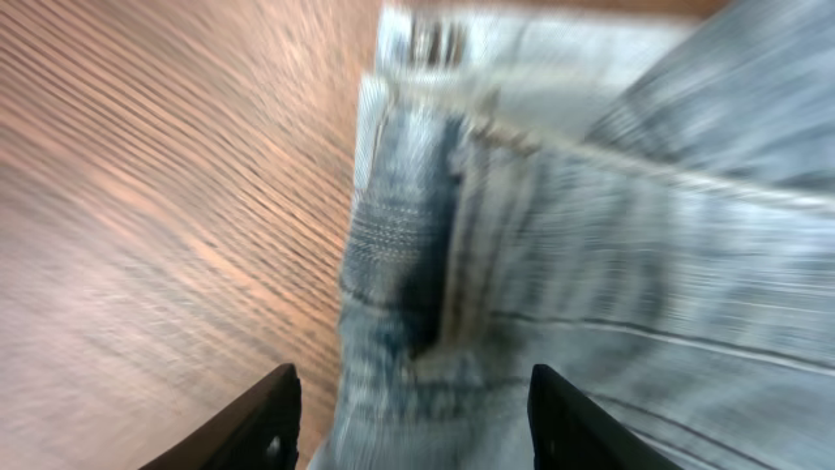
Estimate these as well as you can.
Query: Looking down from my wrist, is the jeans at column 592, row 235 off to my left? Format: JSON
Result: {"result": false}
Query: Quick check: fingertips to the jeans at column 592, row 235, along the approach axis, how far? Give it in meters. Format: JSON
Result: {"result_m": 0.03}
